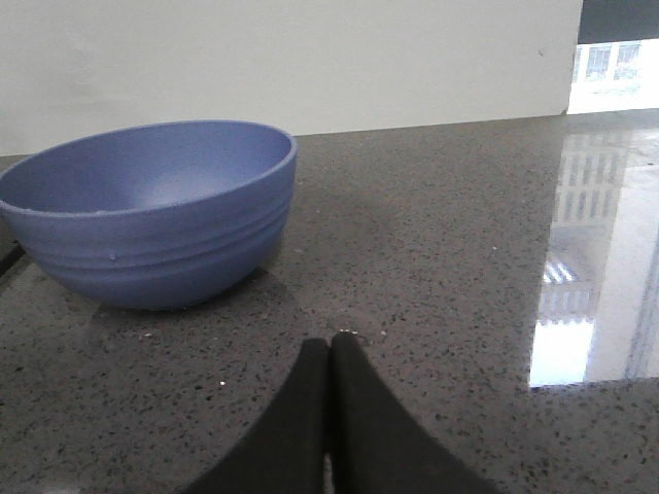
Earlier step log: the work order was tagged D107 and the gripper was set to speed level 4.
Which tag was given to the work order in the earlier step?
The work order was tagged D107.
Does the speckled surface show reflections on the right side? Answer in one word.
Yes
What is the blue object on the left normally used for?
Holding or serving food
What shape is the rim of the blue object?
Round
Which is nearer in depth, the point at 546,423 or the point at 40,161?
point at 546,423
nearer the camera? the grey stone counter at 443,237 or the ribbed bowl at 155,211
ribbed bowl
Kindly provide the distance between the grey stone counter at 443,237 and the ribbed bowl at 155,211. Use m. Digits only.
0.187
